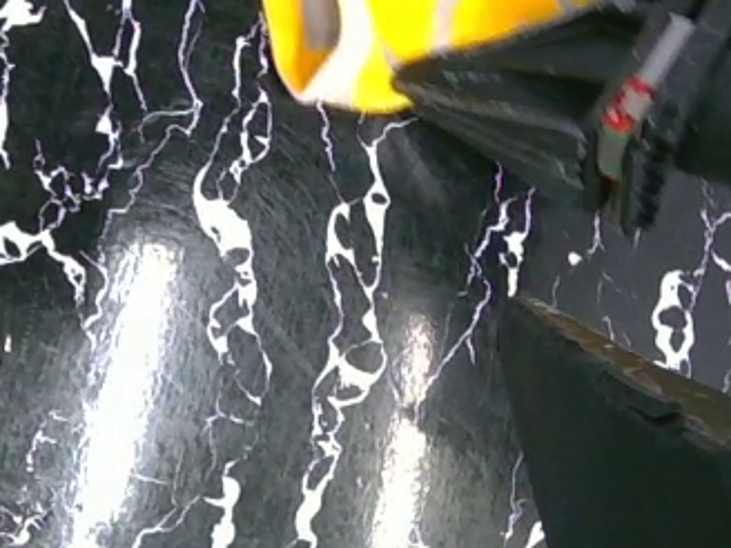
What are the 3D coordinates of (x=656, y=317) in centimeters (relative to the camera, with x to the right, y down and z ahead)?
(12.9, 1.9, 40.8)

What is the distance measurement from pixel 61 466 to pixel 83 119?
0.394 ft

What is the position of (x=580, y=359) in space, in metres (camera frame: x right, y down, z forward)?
(0.028, 0.011, 0.120)

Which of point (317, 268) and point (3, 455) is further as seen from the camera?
point (317, 268)

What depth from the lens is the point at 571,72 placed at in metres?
0.313

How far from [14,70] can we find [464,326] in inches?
7.88

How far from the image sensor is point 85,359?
0.295 meters

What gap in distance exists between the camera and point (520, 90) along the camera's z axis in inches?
12.47

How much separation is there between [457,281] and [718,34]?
0.133 metres

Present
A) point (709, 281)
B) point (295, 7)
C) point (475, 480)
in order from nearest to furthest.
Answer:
point (295, 7) → point (475, 480) → point (709, 281)

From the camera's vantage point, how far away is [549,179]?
0.324m

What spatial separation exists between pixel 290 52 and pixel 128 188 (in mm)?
79

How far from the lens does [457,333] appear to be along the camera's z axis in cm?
36.2

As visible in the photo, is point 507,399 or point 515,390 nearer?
point 515,390

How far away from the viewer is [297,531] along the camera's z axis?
33.7 centimetres

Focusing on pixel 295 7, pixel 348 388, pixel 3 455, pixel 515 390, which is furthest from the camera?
pixel 348 388

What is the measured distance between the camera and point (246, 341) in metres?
0.321

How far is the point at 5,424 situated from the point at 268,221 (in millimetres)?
116

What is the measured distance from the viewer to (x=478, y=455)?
0.371m

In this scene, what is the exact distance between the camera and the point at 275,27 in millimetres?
314

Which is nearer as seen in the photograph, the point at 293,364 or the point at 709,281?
the point at 293,364

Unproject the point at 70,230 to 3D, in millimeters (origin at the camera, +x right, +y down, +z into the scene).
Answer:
(-101, -15, 288)

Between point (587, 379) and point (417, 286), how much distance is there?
23.6 centimetres
